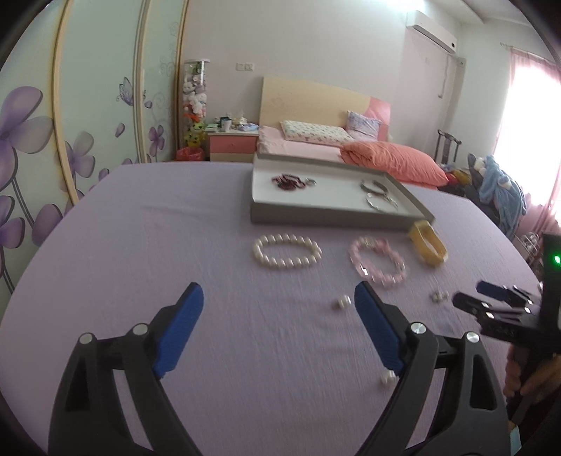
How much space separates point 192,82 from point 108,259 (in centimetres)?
201.5

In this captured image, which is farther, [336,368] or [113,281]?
[113,281]

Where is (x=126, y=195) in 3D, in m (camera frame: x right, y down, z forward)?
(-0.280, -0.061, 0.317)

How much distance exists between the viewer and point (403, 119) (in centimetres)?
214.6

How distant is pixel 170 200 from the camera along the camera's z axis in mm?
318

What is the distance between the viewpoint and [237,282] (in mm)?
213

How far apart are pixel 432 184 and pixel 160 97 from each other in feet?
7.352

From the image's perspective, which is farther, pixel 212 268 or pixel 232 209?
pixel 232 209

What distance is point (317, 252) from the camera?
25.8 cm

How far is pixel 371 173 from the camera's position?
1.578ft

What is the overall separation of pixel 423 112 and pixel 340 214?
2.991m

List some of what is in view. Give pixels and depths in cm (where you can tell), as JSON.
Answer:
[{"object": "grey tray", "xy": [326, 216], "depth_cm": 29.6}, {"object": "yellow watch", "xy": [427, 241]}, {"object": "white pearl bracelet", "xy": [286, 251]}, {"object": "floral wardrobe", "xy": [34, 140]}, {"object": "pink bead bracelet", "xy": [378, 261]}]

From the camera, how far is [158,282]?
195 millimetres

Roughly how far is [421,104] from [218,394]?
126.43 inches

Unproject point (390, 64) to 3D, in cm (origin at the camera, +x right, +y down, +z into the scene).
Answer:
(129.4, -192.3, 170.1)

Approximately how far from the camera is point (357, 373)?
0.147 metres

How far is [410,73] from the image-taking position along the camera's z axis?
1.762 metres

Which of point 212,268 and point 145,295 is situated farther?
point 212,268
